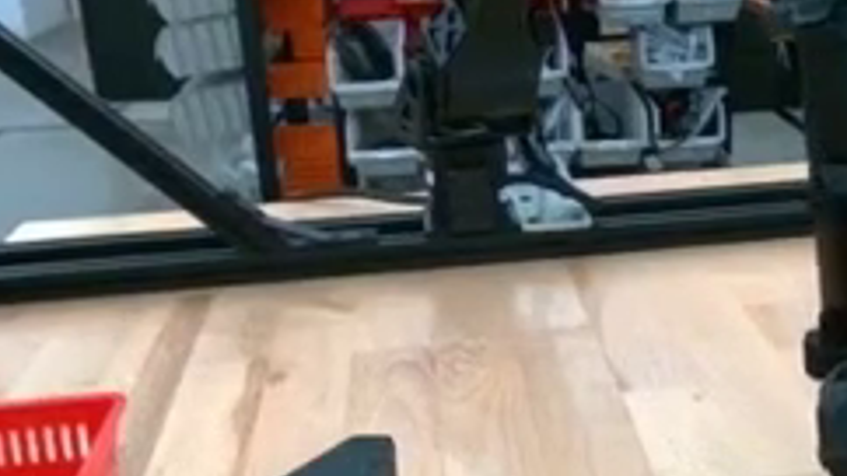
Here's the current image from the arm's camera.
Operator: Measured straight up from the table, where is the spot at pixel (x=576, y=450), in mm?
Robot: 0mm.
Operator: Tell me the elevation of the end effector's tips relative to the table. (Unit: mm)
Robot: 216mm.
